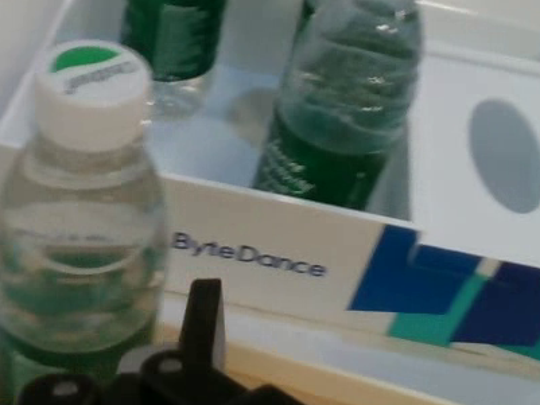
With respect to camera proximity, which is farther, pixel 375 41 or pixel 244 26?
pixel 244 26

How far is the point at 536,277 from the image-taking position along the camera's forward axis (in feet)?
1.247

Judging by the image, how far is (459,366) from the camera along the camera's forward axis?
42.0 centimetres

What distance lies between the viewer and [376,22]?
331mm

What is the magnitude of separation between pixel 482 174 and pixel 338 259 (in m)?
0.087

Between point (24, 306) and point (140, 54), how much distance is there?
0.239 meters

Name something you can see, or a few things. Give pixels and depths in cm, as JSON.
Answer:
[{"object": "box", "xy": [264, 260], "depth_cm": 39.4}]

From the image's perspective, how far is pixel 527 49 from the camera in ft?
1.690

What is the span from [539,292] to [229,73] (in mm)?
255

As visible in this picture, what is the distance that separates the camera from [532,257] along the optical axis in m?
0.378

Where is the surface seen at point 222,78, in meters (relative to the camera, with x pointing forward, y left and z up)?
(0.540, 0.031, 0.083)

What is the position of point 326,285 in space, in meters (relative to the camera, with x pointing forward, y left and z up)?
(0.403, -0.028, -0.041)

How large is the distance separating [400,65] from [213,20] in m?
0.152

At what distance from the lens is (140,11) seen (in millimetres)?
447

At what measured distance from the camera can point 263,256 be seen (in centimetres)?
39.3

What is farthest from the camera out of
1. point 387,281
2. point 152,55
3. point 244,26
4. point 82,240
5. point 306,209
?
point 244,26

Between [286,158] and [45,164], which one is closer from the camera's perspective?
[45,164]

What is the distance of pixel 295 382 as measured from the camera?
391mm
